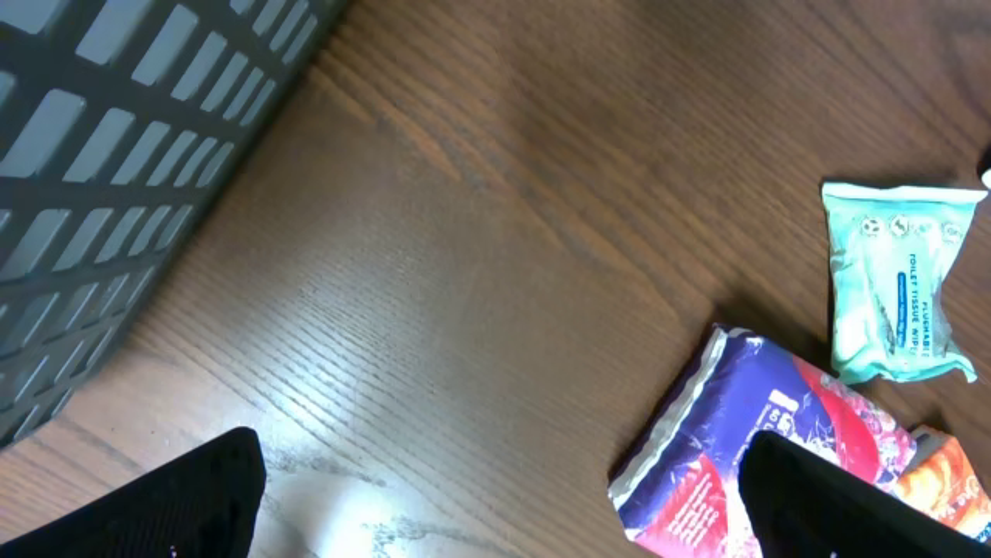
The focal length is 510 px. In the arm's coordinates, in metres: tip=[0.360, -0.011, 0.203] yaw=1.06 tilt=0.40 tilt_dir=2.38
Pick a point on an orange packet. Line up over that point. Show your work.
Orange packet: pixel (937, 487)
Going straight down, the gripper lands at: (461, 311)
Error right in the image ≈ 0.293 m
Error up in the image ≈ -0.105 m
Image right, in the arm's axes = (cos(yaw), sin(yaw)) = (cos(1.06), sin(1.06)) = (0.489, 0.872)
Image up, in the arm's axes = (-sin(yaw), cos(yaw)) = (-0.872, 0.489)
Move = error right × image right + error up × image up = 0.293 × (0.489, 0.872) + (-0.105) × (-0.872, 0.489) = (0.235, 0.204) m
Target = tip + move = (0.360, -0.011) + (0.235, 0.204) = (0.595, 0.193) m
Length of the move = √(0.235² + 0.204²) = 0.311 m
Already lined up (within 0.02 m)? 0.311 ≥ 0.02, so no
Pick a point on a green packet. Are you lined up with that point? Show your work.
Green packet: pixel (900, 225)
Going straight down, the gripper lands at: (461, 311)
Error right in the image ≈ 0.256 m
Error up in the image ≈ 0.055 m
Image right, in the arm's axes = (cos(yaw), sin(yaw)) = (cos(1.06), sin(1.06)) = (0.489, 0.872)
Image up, in the arm's axes = (-sin(yaw), cos(yaw)) = (-0.872, 0.489)
Move = error right × image right + error up × image up = 0.256 × (0.489, 0.872) + 0.055 × (-0.872, 0.489) = (0.077, 0.250) m
Target = tip + move = (0.360, -0.011) + (0.077, 0.250) = (0.437, 0.239) m
Length of the move = √(0.077² + 0.250²) = 0.262 m
Lined up (within 0.02 m)? 0.262 ≥ 0.02, so no
